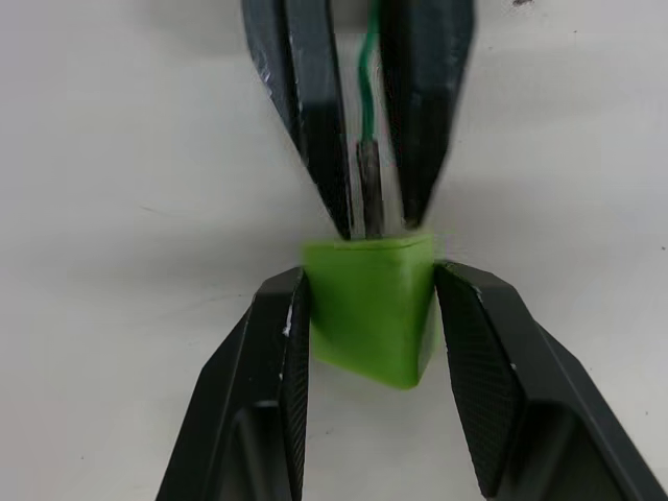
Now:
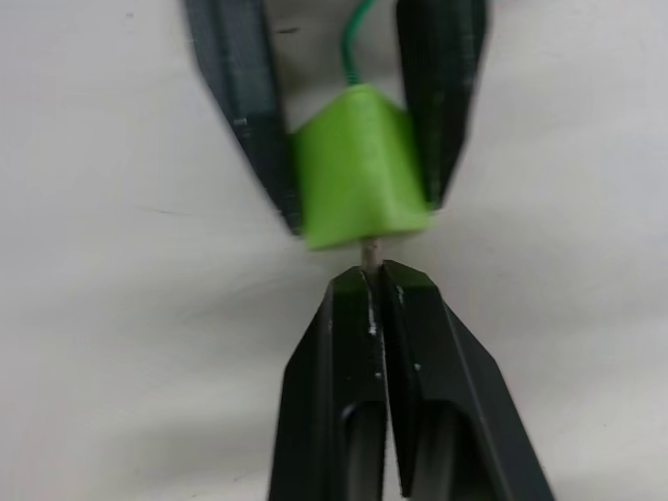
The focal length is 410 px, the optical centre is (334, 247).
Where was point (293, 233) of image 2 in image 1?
moved
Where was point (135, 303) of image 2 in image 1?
[110, 298]
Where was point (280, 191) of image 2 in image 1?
moved
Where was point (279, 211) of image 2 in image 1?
moved
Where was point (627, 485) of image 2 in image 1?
out of view
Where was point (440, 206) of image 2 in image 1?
moved
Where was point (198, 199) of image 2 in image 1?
[186, 205]
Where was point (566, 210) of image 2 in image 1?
[554, 271]
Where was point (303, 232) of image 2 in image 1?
moved
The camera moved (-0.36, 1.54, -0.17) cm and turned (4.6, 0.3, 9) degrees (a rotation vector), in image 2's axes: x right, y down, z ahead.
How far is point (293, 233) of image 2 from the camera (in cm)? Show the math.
Match in image 1: it moved, so can't triangulate
Depth by eye ≈ 9.0 cm
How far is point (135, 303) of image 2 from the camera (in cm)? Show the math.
Match in image 1: (110, 298)
Lens distortion: small
Without the rotation = (110, 298) rotated by (-4.6, -0.3, -9) degrees = (117, 367)
Disparity in y = 367 - 303 = 64 px
Pixels from centre = 367 - 247 = 120 px
Depth = (focal length × move down - pixels from centre × move ahead) / disparity = (410 × 1.54 - 120 × (-0.17)) / 64 = (631.4 - (-20.4)) / 64 = 651.8 / 64 = 10.2 cm
